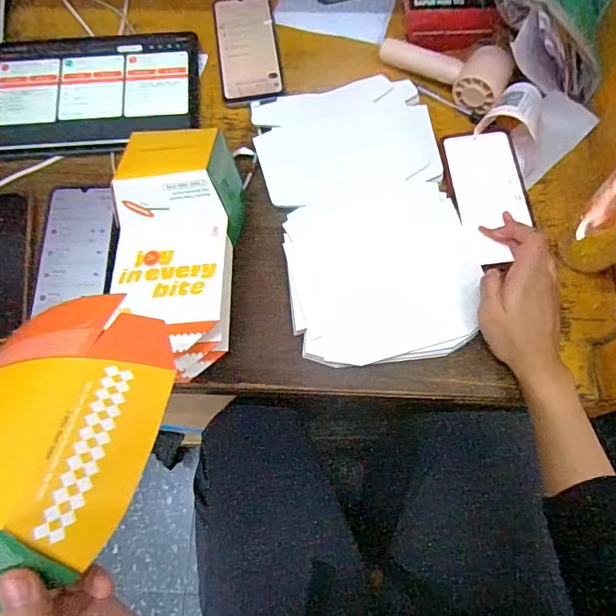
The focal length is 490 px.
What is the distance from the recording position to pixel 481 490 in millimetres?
560

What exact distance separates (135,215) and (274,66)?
275 millimetres

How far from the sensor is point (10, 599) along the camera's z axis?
0.193 metres

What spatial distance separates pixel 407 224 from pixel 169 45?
1.228 feet

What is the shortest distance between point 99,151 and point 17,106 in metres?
0.115

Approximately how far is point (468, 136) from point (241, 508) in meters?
0.503

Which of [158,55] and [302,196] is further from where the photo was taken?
[158,55]

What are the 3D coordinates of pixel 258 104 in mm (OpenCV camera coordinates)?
(-58, -239, 585)

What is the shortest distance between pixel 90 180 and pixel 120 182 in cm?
11.3

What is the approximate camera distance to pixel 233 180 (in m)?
0.497

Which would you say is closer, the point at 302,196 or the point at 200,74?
the point at 302,196

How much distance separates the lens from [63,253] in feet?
1.716

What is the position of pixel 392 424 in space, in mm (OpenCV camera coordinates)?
(107, 148, 614)

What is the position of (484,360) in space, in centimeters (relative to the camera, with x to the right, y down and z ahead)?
(17.1, 5.2, 47.7)

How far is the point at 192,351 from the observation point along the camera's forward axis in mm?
438

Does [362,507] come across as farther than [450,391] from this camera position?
Yes

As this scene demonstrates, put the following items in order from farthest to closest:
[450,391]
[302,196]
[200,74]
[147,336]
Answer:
[200,74]
[302,196]
[450,391]
[147,336]

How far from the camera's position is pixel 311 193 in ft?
1.765

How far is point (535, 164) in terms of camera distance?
21.33 inches

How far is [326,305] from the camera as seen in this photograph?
494mm

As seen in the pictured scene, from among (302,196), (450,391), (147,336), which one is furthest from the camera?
(302,196)

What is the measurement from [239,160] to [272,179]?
0.057 m

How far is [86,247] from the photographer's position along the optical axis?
0.525 meters
